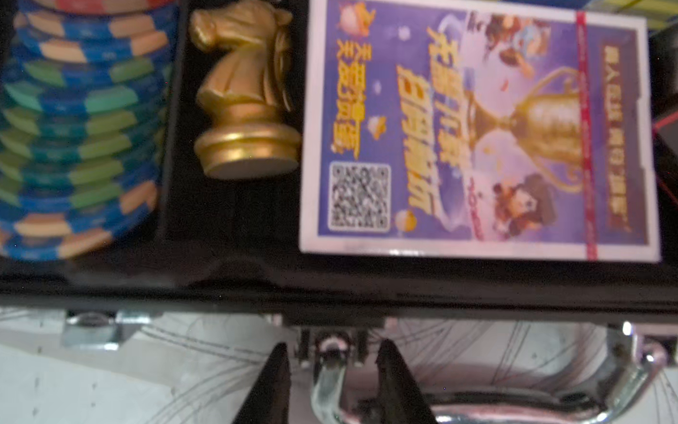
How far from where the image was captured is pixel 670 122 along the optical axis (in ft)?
0.305

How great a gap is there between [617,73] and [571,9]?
2.0 cm

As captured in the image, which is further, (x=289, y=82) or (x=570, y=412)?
(x=570, y=412)

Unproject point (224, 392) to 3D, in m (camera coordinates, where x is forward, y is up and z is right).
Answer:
(0.111, -0.054, -0.037)

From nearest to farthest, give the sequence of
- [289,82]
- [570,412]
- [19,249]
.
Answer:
1. [19,249]
2. [289,82]
3. [570,412]

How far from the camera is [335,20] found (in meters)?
0.072

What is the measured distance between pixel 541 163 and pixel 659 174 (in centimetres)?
5.5

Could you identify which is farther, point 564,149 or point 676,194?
point 676,194

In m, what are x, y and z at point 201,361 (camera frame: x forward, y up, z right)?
(0.110, -0.045, -0.045)

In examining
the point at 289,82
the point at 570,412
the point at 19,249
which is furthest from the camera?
the point at 570,412

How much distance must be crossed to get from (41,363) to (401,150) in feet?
0.410

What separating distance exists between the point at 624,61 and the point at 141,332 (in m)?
0.158

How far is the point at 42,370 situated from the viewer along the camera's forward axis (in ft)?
0.343

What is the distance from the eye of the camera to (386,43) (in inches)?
2.89

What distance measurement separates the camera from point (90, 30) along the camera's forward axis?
0.248ft

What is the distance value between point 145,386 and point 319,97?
102mm

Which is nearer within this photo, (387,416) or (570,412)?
(387,416)

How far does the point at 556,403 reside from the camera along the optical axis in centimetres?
11.9

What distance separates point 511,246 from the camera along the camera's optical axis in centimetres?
7.7

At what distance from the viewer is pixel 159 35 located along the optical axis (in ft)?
0.272

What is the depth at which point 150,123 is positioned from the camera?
3.30 inches

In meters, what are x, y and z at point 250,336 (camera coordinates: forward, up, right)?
(0.112, -0.038, -0.030)

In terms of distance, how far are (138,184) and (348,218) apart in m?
0.055
